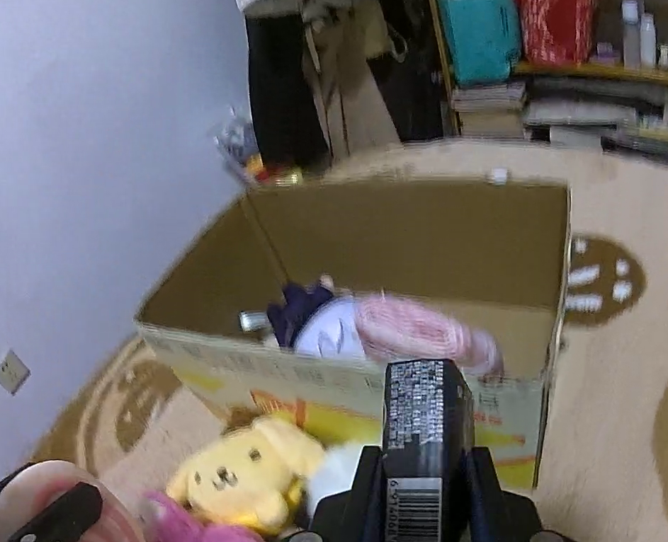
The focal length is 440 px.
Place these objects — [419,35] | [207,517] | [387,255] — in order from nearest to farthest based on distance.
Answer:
1. [207,517]
2. [387,255]
3. [419,35]

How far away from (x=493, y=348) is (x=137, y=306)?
1.223 meters

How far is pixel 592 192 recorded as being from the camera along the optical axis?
403 mm

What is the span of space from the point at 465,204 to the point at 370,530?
223 millimetres

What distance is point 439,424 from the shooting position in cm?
10.1

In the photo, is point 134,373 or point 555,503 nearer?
point 555,503

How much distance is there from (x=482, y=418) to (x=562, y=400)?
0.346 ft

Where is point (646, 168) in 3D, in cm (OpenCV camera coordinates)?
(36.6, -14.5, 42.4)

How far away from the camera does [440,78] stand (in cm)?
115.4

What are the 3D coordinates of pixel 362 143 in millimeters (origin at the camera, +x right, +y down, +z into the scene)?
(70, -370, 1227)

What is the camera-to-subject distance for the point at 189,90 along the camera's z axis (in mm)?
1161

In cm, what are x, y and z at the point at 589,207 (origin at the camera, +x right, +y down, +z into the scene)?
(24.7, -7.2, 37.9)

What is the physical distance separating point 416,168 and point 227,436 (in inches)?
17.14

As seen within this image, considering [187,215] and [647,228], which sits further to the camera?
[187,215]

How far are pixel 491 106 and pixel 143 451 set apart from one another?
1.102 metres

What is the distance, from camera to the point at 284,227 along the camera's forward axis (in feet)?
1.151

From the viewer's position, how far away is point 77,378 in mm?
1048

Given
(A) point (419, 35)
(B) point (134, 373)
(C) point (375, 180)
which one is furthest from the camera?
(A) point (419, 35)

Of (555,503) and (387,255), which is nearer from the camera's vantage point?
(555,503)

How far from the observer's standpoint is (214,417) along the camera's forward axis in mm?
319

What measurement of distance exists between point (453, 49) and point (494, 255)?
947 mm

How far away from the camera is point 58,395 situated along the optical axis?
1000 mm

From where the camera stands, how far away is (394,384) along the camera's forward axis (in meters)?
0.114
